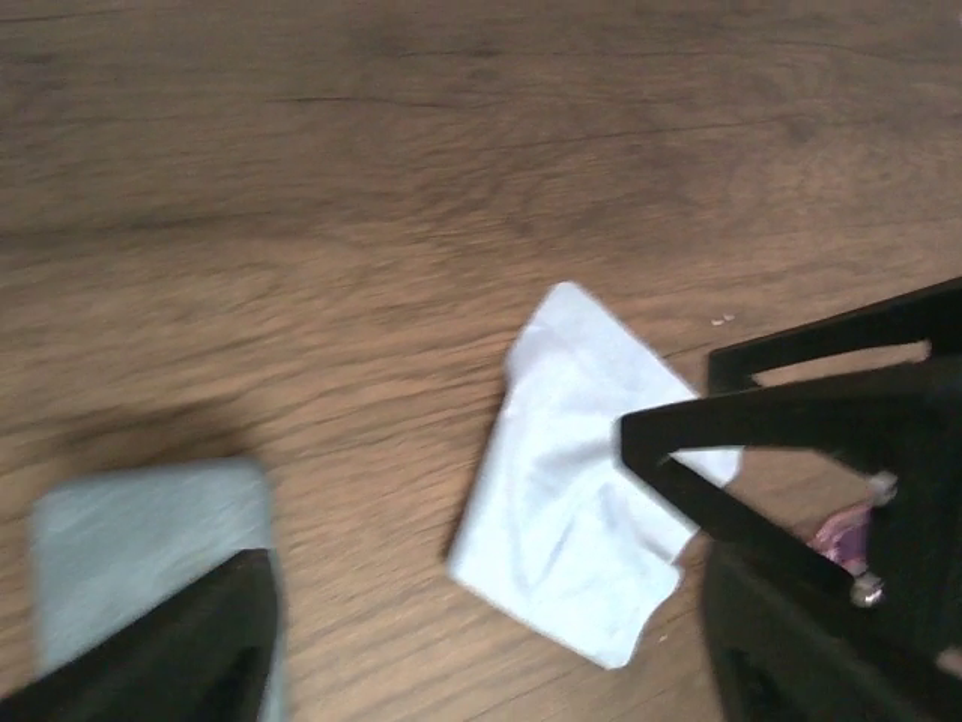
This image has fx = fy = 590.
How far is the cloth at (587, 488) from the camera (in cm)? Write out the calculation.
Actual size ≈ 14.2 cm
Opposite edges: (544, 635), (632, 337)
Size in the image = sqrt((632 - 544)^2 + (635 - 337)^2) = 311 px
Depth = focal length * actual size / size in the image = 590 * 14.2 / 311 = 26.9 cm
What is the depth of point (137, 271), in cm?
21.3
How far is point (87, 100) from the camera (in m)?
0.21
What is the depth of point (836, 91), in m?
0.34
